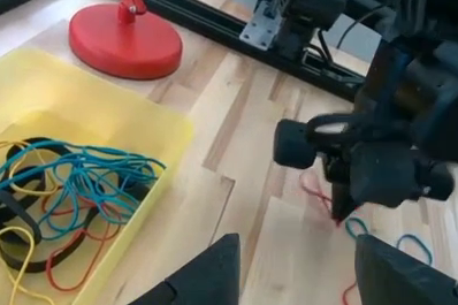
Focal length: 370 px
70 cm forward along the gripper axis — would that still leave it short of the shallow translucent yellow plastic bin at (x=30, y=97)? No
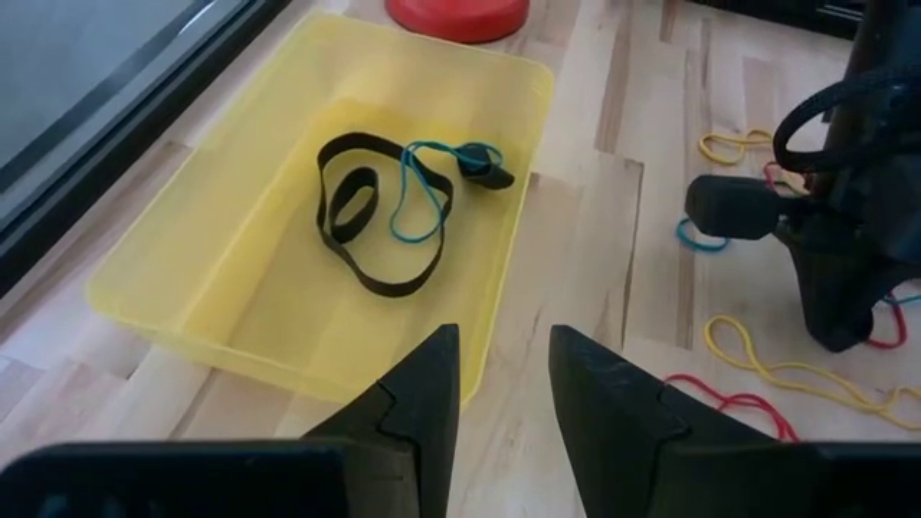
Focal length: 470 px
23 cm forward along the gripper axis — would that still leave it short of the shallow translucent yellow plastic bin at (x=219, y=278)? No
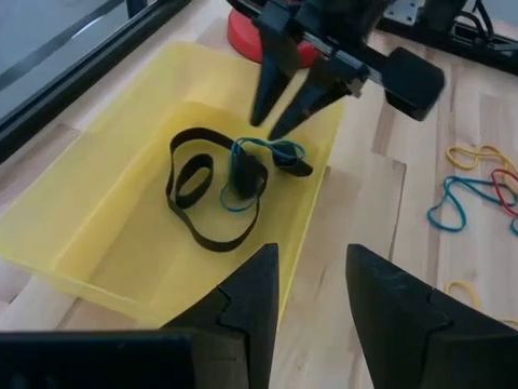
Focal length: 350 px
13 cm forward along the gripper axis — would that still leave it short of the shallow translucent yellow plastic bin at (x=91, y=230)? Yes
